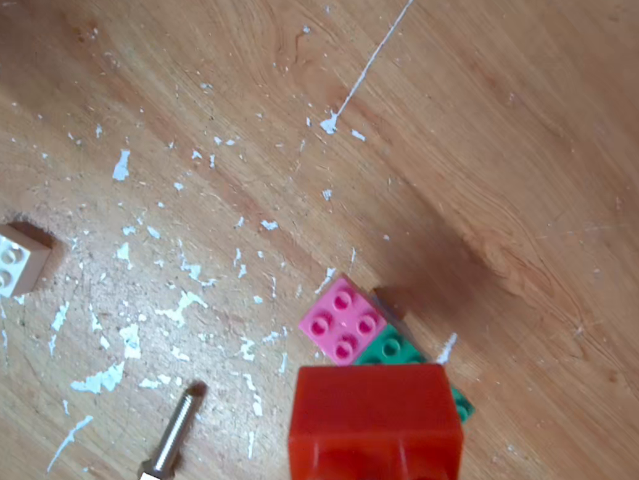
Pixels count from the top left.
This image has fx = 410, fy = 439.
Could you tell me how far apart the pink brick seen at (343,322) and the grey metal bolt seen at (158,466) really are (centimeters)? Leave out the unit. 18.9
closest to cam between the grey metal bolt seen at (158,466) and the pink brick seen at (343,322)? pink brick
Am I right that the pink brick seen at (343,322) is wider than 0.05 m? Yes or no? No.
